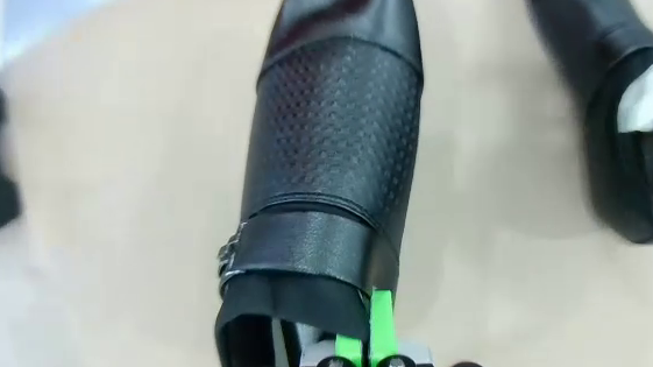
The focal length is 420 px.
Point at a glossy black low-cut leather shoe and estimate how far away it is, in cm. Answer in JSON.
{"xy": [333, 143], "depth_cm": 15.0}
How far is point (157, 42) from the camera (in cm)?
34.1
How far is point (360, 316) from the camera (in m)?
0.13
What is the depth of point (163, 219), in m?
0.36
